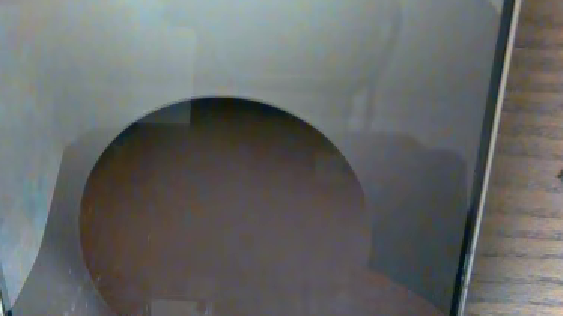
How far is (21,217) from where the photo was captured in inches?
3.18

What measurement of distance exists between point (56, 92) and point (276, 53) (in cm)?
3.5

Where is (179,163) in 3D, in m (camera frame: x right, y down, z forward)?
(-0.017, 0.001, 0.080)

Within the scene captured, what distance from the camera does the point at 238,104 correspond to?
0.078 m

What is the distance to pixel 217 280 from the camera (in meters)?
0.087

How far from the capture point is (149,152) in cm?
7.9

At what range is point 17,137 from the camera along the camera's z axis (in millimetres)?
77

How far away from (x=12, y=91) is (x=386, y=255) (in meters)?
0.068

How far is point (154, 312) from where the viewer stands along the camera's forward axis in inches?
3.45

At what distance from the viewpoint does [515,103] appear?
81mm

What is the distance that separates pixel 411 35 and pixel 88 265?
0.066 meters

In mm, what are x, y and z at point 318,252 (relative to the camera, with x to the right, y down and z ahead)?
(6, 17, 86)

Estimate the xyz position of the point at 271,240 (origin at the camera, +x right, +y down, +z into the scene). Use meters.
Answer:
(-0.002, 0.014, 0.085)

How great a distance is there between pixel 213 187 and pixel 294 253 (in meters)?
0.019

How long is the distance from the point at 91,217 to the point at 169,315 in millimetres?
24

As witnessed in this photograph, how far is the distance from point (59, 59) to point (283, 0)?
0.035m

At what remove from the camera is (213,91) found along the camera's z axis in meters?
0.077

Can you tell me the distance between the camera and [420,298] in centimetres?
8.9
